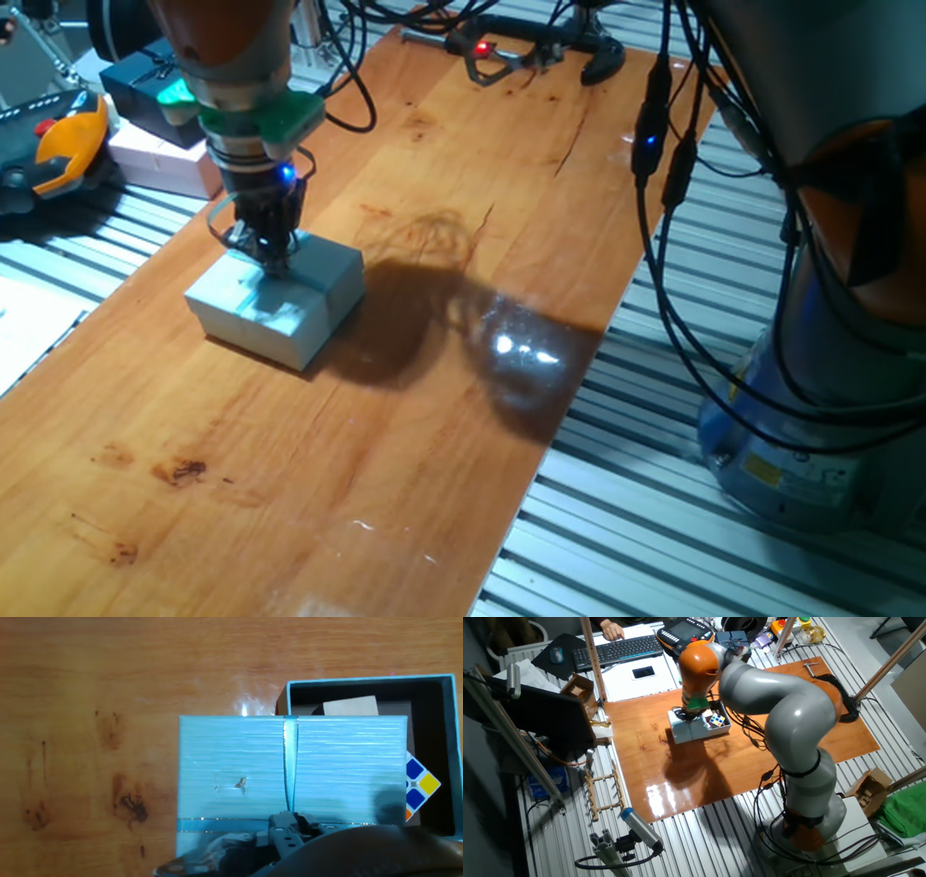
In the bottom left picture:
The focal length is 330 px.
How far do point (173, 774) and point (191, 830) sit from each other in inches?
7.09

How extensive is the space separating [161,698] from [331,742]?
231mm

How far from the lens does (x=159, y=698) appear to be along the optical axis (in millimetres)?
360

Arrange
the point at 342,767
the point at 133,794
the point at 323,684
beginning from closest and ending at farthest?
the point at 342,767
the point at 323,684
the point at 133,794

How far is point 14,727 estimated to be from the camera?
35.9 centimetres

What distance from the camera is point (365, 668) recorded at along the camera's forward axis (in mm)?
359

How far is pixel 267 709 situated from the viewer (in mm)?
358

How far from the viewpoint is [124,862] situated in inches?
13.72

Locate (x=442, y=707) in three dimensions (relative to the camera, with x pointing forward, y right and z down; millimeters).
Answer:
(299, 188, -38)

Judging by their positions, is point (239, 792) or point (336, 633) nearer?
point (239, 792)

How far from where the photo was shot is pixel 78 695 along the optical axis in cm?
36.1

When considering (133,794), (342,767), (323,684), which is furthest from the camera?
(133,794)

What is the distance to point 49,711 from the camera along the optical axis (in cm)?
36.0

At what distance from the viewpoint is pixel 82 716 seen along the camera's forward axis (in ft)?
1.179

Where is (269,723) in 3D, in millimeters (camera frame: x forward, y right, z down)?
(180, 18, -14)

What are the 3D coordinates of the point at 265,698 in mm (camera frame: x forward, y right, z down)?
(358, 32, -55)

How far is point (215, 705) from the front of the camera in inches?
14.11

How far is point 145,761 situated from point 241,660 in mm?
153

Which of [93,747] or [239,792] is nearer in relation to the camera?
[239,792]

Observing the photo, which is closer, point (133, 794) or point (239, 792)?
point (239, 792)

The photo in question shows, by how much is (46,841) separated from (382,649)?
1.373 feet

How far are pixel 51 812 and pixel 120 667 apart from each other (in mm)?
173

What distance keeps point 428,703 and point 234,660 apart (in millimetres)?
202
